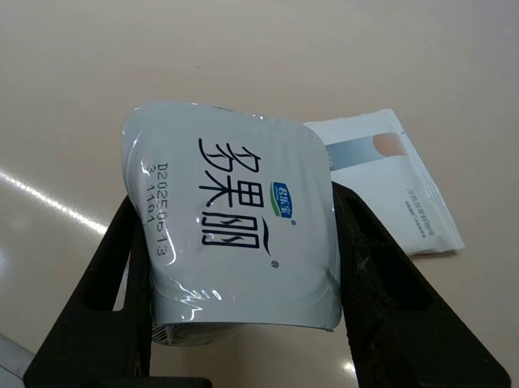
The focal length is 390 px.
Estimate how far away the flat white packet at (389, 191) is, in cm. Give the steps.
Real size ~ 9.5 cm
Edge pixels: (346, 117), (425, 253)
Size in the image = sqrt((425 - 346)**2 + (253 - 117)**2) = 157 px
Depth = focal length * real size / size in the image = 390 * 9.5 / 157 = 23.6 cm
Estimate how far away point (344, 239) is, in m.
0.106
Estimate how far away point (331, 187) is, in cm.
11.6
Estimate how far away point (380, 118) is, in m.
0.247
